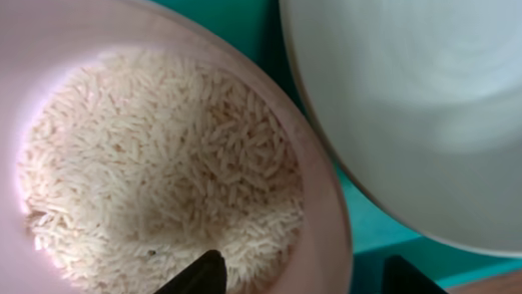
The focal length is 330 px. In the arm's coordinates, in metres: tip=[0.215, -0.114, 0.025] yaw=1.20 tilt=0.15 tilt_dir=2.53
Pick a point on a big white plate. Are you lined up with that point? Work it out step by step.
Big white plate: at (459, 65)
Going straight down, the gripper lands at: (302, 267)
Error right in the picture ≈ 0.052 m
Error up in the picture ≈ 0.057 m
Picture right, in the arm's axes = (cos(yaw), sin(yaw)) = (cos(1.20), sin(1.20)) = (0.362, 0.932)
Picture up, in the arm's axes = (-sin(yaw), cos(yaw)) = (-0.932, 0.362)
Move = error right · picture right + error up · picture up = 0.052 · (0.362, 0.932) + 0.057 · (-0.932, 0.362) = (-0.034, 0.069) m
Goal = tip + move = (0.215, -0.114) + (-0.034, 0.069) = (0.181, -0.045) m
Distance to move = √((-0.034)² + 0.069²) = 0.077 m
Lined up (within 0.02 m)? 0.077 ≥ 0.02, so no
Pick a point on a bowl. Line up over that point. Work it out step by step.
Bowl: at (58, 19)
Going straight down, the gripper lands at: (302, 267)
Error right in the picture ≈ -0.052 m
Error up in the picture ≈ 0.067 m
Picture right, in the arm's axes = (cos(yaw), sin(yaw)) = (cos(1.20), sin(1.20)) = (0.362, 0.932)
Picture up, in the arm's axes = (-sin(yaw), cos(yaw)) = (-0.932, 0.362)
Move = error right · picture right + error up · picture up = -0.052 · (0.362, 0.932) + 0.067 · (-0.932, 0.362) = (-0.081, -0.024) m
Goal = tip + move = (0.215, -0.114) + (-0.081, -0.024) = (0.134, -0.138) m
Distance to move = √((-0.081)² + (-0.024)²) = 0.084 m
Lined up before the move (within 0.02 m)? 0.084 ≥ 0.02, so no
